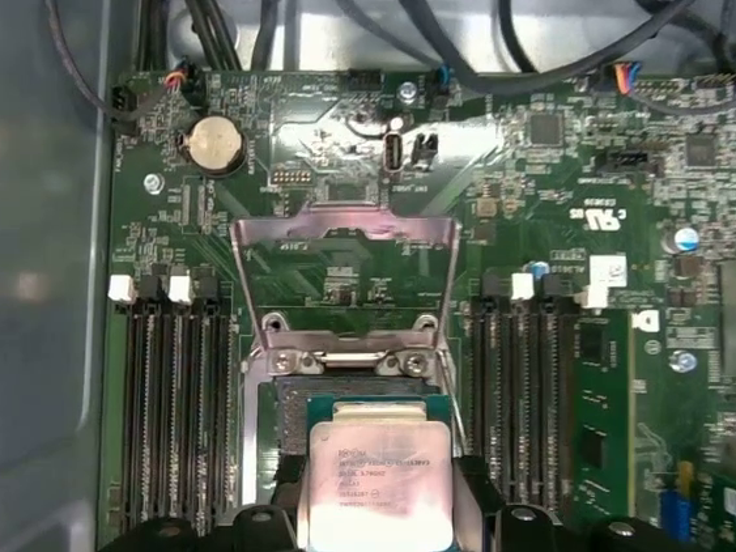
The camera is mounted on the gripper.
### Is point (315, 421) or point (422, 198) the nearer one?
Point (315, 421)

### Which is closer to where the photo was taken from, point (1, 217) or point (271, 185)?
Point (1, 217)

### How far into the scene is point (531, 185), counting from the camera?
Around 19.4 cm

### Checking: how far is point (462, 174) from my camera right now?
Around 19.4 cm

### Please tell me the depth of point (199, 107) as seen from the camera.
Around 19.3 cm

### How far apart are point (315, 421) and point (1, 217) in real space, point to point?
Around 10.5 cm

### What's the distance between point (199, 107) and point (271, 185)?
Around 4.1 cm

